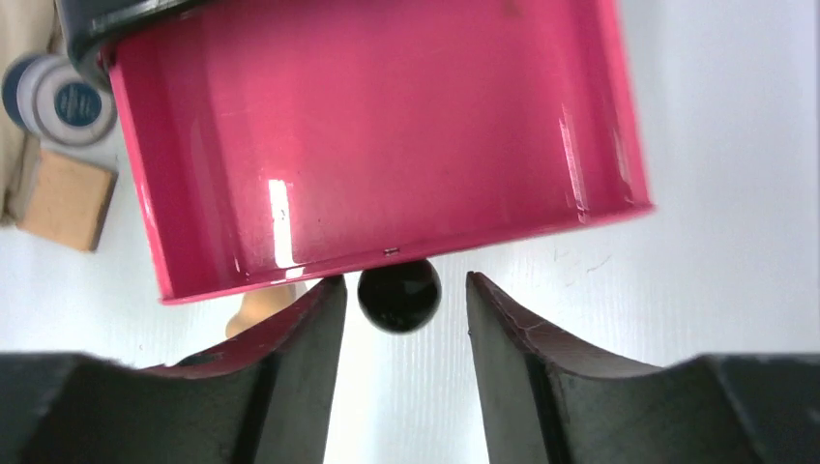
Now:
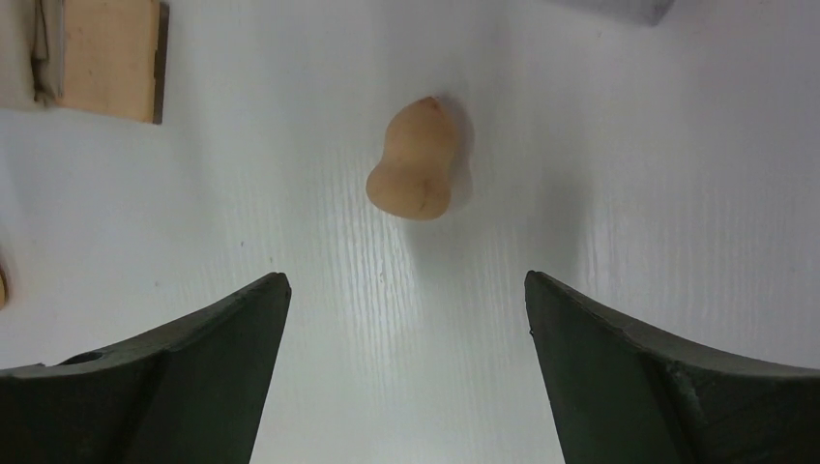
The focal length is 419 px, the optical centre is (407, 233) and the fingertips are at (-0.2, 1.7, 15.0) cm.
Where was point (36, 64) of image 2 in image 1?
[8, 195]
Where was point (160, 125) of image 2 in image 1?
[95, 254]
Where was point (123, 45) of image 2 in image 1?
[78, 197]
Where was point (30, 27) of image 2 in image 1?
[9, 171]
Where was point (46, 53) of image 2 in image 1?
[18, 189]
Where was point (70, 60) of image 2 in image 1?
[35, 198]
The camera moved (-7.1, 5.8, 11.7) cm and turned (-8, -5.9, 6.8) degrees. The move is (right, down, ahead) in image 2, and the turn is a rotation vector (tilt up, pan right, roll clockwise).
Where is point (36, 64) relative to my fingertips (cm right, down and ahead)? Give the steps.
Same point in image 1: (8, 195)
Lens distortion: small
With the camera's turn undone = (8, 195) rotated by (8, 5.9, -6.8) degrees = (74, 183)
Parallax in y = 183 − 64 = 119 px
Pixels from centre = 183 − 233 = -50 px
Depth = (focal length × move down − pixels from centre × move ahead) ÷ parallax = (419 × 5.8 − (-50) × 11.7) ÷ 119 = (2430.2 − (-585)) ÷ 119 = 3015.2 ÷ 119 = 25.3 cm
Right of the camera ≈ -22.6 cm
Down from the camera ≈ -10.4 cm
Offset = (right, down, depth) − fingertips = (-22.6, -10.4, 25.3) − (-0.2, 1.7, 15.0) = (-22.4, -12.1, 10.3) cm
Would the fingertips close on that exact spot? no
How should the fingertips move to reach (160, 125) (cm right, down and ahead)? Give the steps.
Same point in image 1: (95, 254)
Lens distortion: small
With the camera's turn undone = (95, 254) rotated by (8, 5.9, -6.8) degrees = (159, 228)
Parallax in y = 228 − 125 = 103 px
Pixels from centre = 228 − 233 = -5 px
Depth = (focal length × move down − pixels from centre × move ahead) ÷ parallax = (419 × 5.8 − (-5) × 11.7) ÷ 103 = (2430.2 − (-58.5)) ÷ 103 = 2488.7 ÷ 103 = 24.2 cm
Right of the camera ≈ -14.5 cm
Down from the camera ≈ -6.3 cm
Offset = (right, down, depth) − fingertips = (-14.5, -6.3, 24.2) − (-0.2, 1.7, 15.0) = (-14.3, -8.0, 9.2) cm
Would the fingertips close on that exact spot? no
